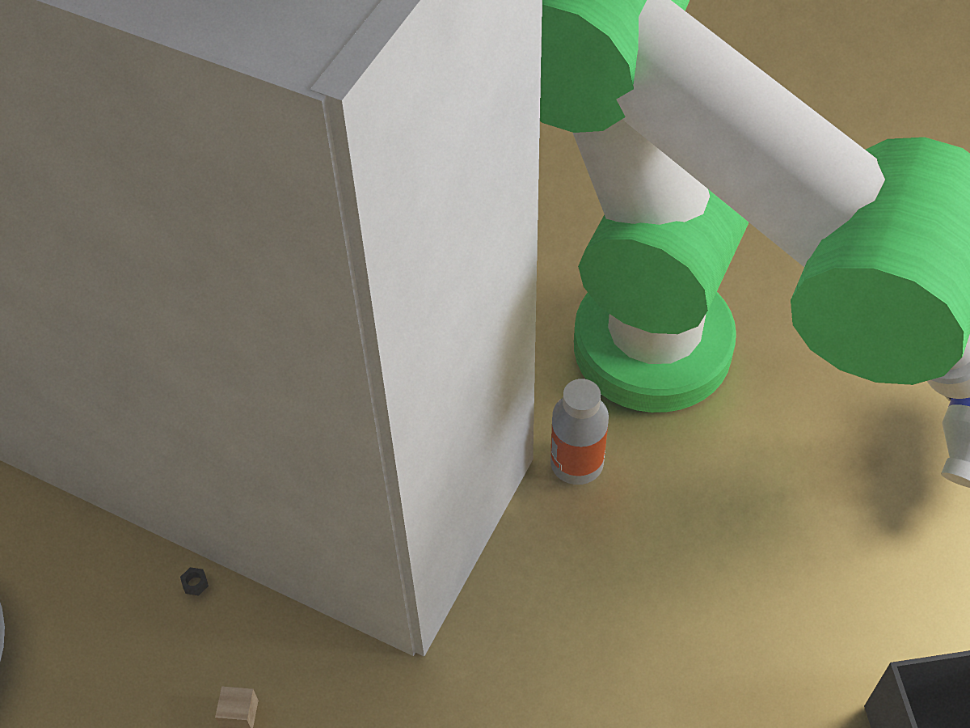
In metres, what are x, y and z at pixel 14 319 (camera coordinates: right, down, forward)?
(-0.318, -0.030, 0.896)

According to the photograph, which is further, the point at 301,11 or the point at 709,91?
the point at 709,91

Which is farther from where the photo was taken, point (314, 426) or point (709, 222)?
point (709, 222)

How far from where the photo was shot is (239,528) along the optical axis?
1008 millimetres

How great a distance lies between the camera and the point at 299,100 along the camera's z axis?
56.2 cm

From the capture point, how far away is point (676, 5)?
907 mm

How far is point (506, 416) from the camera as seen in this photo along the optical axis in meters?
1.008

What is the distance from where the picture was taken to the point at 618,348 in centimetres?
117.1

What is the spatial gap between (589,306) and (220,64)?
66.7 cm

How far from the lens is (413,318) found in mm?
735

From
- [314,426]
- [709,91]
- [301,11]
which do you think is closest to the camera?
[301,11]

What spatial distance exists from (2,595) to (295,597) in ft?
0.793

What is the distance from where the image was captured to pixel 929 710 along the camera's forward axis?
1012mm

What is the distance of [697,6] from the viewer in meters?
1.477

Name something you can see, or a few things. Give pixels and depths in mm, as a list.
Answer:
- block (236,708): 1002 mm
- bottle (579,433): 1070 mm

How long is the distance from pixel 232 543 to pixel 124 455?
0.112 meters

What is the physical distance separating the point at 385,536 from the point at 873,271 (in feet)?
1.170

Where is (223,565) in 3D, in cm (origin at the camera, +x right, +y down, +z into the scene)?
(-21.6, 16.7, 109.6)
